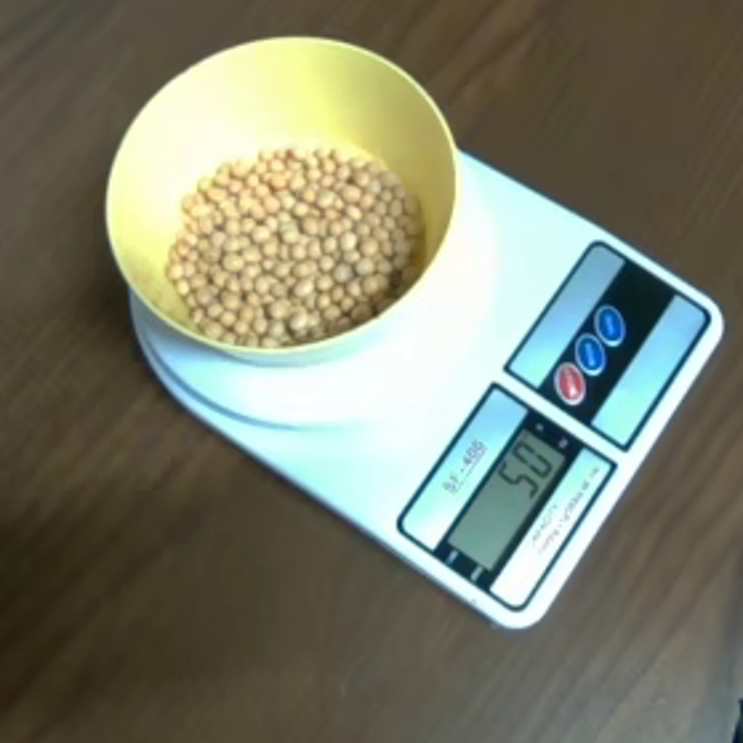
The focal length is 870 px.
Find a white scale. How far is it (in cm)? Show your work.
Location: (467, 435)
Opposite edges: (312, 496), (520, 184)
Apparent size = sqrt((520 - 312)^2 + (496 - 184)^2) = 375 px
True size: about 15.1 cm
Distance = focal length * true size / apparent size = 870 * 15.1 / 375 = 35.0 cm
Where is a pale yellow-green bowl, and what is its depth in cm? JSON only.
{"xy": [278, 94], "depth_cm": 31.8}
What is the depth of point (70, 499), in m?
0.346
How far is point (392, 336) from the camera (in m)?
0.306
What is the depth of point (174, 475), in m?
0.346
